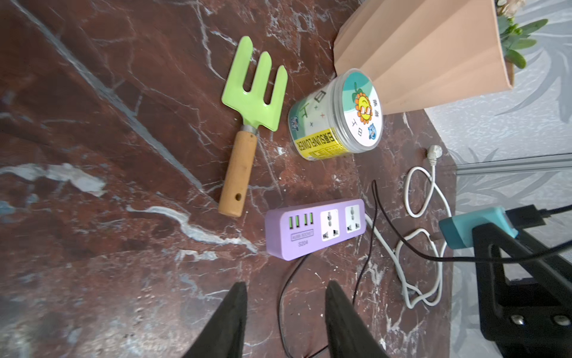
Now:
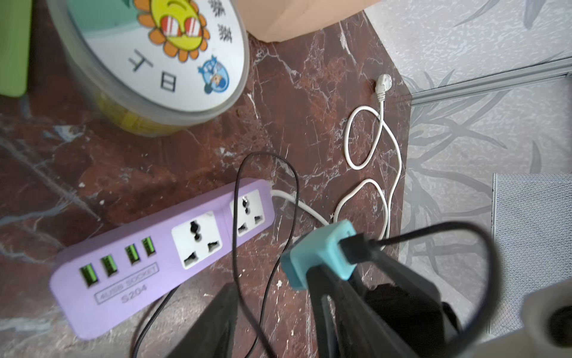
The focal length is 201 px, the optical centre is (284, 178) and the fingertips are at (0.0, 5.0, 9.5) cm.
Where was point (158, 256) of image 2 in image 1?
[314, 226]
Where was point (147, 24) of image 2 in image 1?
[357, 108]
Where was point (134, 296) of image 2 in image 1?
[302, 244]
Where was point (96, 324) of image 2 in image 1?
[289, 251]
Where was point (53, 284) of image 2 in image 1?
[281, 220]
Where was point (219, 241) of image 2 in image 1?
[338, 231]
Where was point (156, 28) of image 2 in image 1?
[359, 110]
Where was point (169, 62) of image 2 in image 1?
[361, 124]
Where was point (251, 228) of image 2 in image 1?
[353, 230]
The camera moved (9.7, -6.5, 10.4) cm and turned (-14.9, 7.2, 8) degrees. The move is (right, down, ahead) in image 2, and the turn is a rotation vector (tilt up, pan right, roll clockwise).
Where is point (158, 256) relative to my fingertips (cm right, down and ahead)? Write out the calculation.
Match in image 1: (314, 226)
Lens distortion: small
Without the rotation = (314, 226) rotated by (14.9, -7.2, -8) degrees = (291, 170)
Parallax in x = 291 − 158 = 133 px
Pixels from centre = 291 − 284 = 7 px
Depth = (focal length × move right − pixels from centre × move ahead) ÷ parallax = (201 × 9.7 − 7 × 10.4) ÷ 133 = (1949.7 − 72.8) ÷ 133 = 1876.9 ÷ 133 = 14.1 cm
Right of the camera ≈ -8.9 cm
Down from the camera ≈ 5.2 cm
Offset = (right, down, depth) − fingertips = (-8.9, 5.2, 14.1) − (0.0, 5.0, 9.5) = (-8.9, 0.2, 4.6) cm
Is that point where the fingertips would close? no
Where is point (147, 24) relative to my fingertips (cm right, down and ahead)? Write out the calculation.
Match in image 1: (357, 108)
Lens distortion: small
Without the rotation = (357, 108) rotated by (14.9, -7.2, -8) degrees = (322, 37)
Parallax in x = 322 − 147 = 175 px
Pixels from centre = 322 − 284 = 38 px
Depth = (focal length × move right − pixels from centre × move ahead) ÷ parallax = (201 × 9.7 − 38 × 10.4) ÷ 175 = (1949.7 − 395.2) ÷ 175 = 1554.5 ÷ 175 = 8.9 cm
Right of the camera ≈ -6.1 cm
Down from the camera ≈ -6.4 cm
Offset = (right, down, depth) − fingertips = (-6.1, -6.4, 8.9) − (0.0, 5.0, 9.5) = (-6.1, -11.4, -0.6) cm
Is that point where the fingertips would close? no
